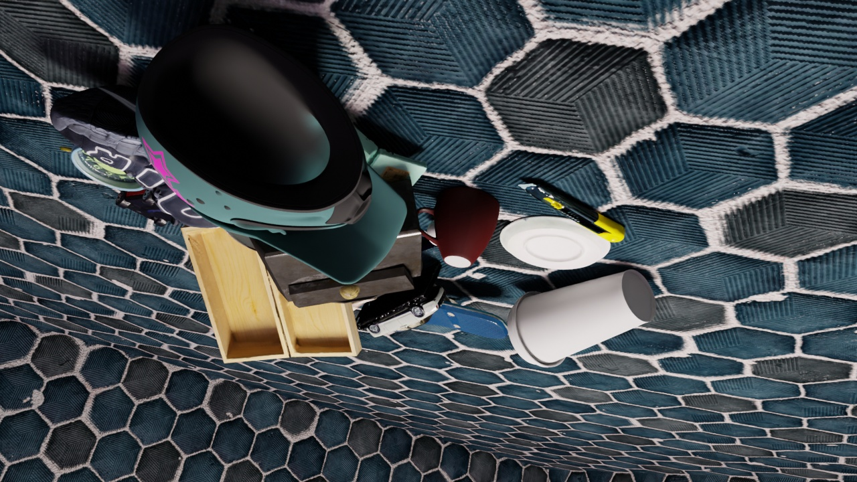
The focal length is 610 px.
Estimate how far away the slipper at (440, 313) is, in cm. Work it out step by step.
Edges: (368, 327), (507, 328)
Real size across the view ~ 25.8 cm
Size in the image = sqrt((507 - 368)**2 + (328 - 327)**2) = 139 px
Depth = focal length * real size / size in the image = 610 * 25.8 / 139 = 113.2 cm
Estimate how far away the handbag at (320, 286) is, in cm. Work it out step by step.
Edges: (236, 237), (409, 180)
Real size across the view ~ 23.5 cm
Size in the image = sqrt((409 - 236)**2 + (237 - 180)**2) = 182 px
Depth = focal length * real size / size in the image = 610 * 23.5 / 182 = 78.8 cm
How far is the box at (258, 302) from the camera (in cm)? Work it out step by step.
Edges: (182, 228), (359, 352)
Real size across the view ~ 34.9 cm
Size in the image = sqrt((359 - 182)**2 + (352 - 228)**2) = 216 px
Depth = focal length * real size / size in the image = 610 * 34.9 / 216 = 98.6 cm
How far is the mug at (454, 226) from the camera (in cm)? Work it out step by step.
Edges: (459, 186), (459, 268)
Real size across the view ~ 10.9 cm
Size in the image = 268 - 186 = 82 px
Depth = focal length * real size / size in the image = 610 * 10.9 / 82 = 81.1 cm
